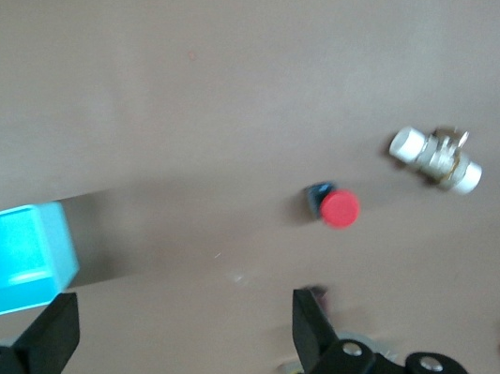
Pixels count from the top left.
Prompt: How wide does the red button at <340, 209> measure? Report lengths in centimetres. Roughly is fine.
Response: Approx. 4 cm

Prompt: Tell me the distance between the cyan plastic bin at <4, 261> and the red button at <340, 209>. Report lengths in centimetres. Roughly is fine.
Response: Approx. 41 cm

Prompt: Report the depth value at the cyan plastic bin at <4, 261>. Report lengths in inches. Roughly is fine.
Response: Approx. 18 in

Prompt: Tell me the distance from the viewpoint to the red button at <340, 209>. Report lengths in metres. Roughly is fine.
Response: Approx. 0.36 m

